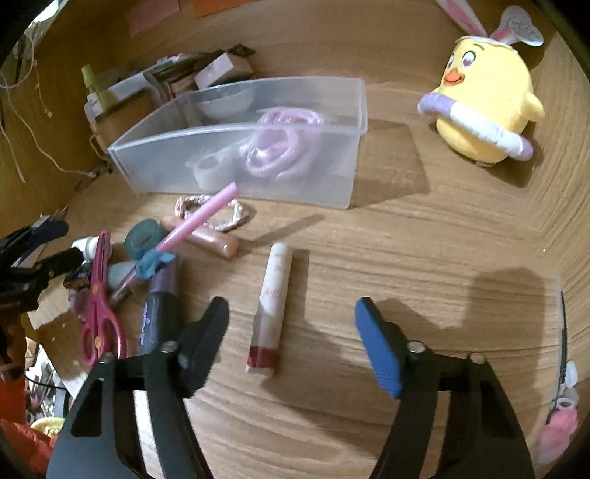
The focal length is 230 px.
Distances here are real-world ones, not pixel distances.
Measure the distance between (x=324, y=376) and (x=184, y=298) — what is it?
108mm

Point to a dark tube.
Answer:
(158, 306)

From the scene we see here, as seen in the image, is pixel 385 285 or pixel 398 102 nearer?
pixel 385 285

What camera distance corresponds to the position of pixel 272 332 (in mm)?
118

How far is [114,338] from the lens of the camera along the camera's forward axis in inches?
5.05

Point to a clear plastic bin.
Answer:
(347, 110)

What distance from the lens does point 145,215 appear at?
0.213 meters

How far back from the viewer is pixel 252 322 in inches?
5.25

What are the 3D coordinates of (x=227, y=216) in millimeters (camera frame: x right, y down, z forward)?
(-55, -25, 192)

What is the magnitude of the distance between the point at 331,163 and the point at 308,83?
0.520 feet

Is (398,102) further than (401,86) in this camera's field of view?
Yes

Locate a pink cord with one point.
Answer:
(277, 147)

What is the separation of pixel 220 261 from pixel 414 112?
37.5 centimetres

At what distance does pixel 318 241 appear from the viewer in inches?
6.50

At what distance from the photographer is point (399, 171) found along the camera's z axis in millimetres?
207

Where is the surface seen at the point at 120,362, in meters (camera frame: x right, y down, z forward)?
(-0.066, 0.046, 0.061)

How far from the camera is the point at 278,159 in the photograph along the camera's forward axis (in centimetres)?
15.8

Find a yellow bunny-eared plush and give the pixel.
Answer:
(487, 103)

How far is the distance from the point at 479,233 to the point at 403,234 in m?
0.081

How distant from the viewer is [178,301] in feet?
0.443

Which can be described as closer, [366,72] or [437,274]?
[437,274]

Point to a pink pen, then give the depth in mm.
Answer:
(200, 217), 135 mm
